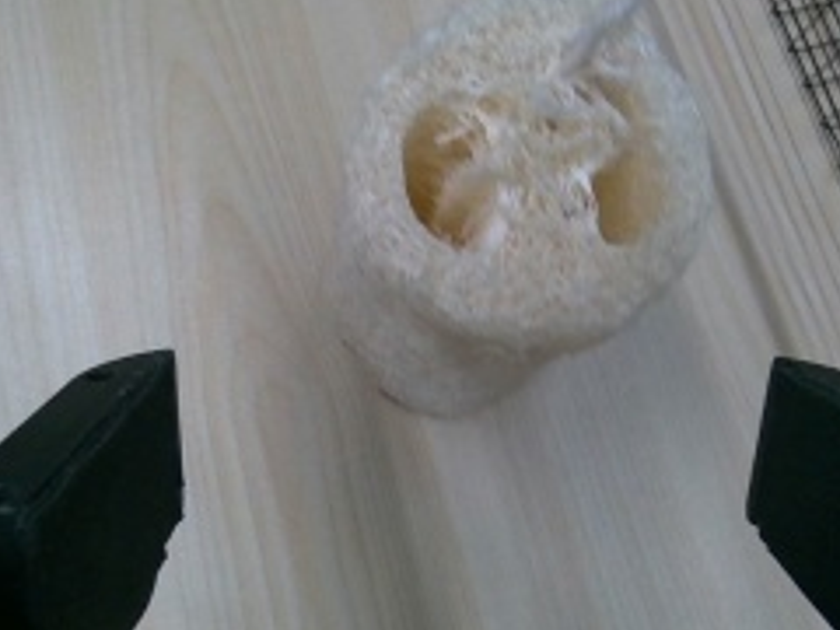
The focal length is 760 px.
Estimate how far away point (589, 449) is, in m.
0.20
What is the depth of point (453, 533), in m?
0.19
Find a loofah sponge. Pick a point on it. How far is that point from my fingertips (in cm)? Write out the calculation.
Where the fingertips would meet: at (450, 379), depth ≈ 11.2 cm
Loofah sponge: at (523, 197), depth ≈ 12.9 cm
Ahead = object depth - fingertip depth = 12.9 - 11.2 = 1.7 cm
Right of the fingertips ≈ 1.4 cm
Down from the fingertips ≈ -3.0 cm
Straight-line distance = sqrt(ahead^2 + right^2 + down^2) = sqrt(1.7^2 + 1.4^2 + (-3.0)^2) = 3.7 cm
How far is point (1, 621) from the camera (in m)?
0.06
